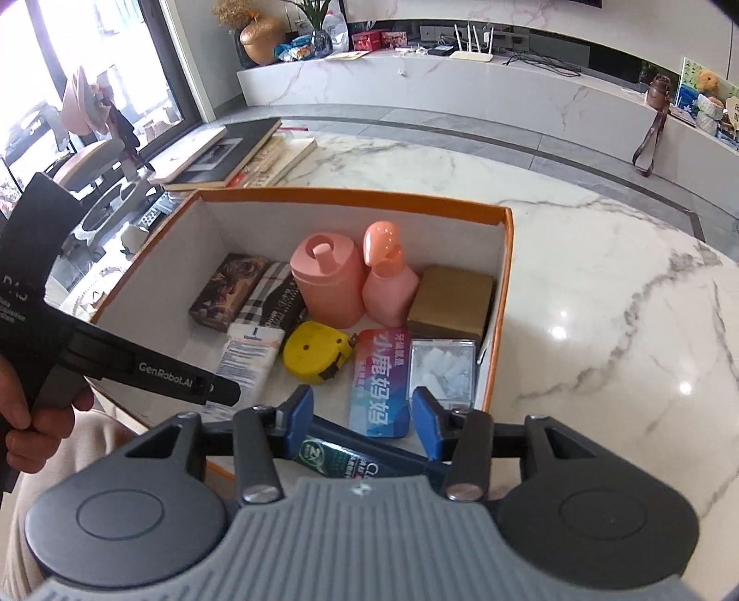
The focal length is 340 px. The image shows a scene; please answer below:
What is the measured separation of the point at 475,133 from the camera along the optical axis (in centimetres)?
138.7

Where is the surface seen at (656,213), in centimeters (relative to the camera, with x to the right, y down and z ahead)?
(110.7, -36.4, 94.2)

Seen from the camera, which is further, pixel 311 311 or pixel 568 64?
pixel 568 64

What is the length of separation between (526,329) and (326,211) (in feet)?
0.693

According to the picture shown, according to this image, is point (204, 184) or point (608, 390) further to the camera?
point (204, 184)

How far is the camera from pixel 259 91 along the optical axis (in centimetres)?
205.6

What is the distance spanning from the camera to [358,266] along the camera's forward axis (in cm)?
28.4

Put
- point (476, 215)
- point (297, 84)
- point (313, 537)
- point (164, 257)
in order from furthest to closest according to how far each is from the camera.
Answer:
1. point (297, 84)
2. point (164, 257)
3. point (476, 215)
4. point (313, 537)

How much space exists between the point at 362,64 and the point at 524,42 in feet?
2.866

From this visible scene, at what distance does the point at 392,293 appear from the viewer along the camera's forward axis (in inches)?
10.44

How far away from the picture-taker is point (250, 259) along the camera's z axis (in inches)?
14.45

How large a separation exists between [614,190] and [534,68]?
0.668 meters

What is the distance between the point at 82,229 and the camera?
134.2cm

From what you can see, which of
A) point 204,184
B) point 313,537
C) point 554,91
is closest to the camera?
point 313,537

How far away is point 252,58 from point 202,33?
1.769ft

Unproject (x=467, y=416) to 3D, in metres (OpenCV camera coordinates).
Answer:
(0.028, 0.030, 0.090)

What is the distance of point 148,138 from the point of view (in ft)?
6.812

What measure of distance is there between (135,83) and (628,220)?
3.161 m

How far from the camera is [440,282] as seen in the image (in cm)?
27.1

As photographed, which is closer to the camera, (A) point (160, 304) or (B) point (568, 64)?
(A) point (160, 304)

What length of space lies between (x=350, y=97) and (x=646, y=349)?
201.3 centimetres

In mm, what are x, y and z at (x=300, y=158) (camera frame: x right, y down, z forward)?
(-117, -260, 557)

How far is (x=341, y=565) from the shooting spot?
0.038 metres
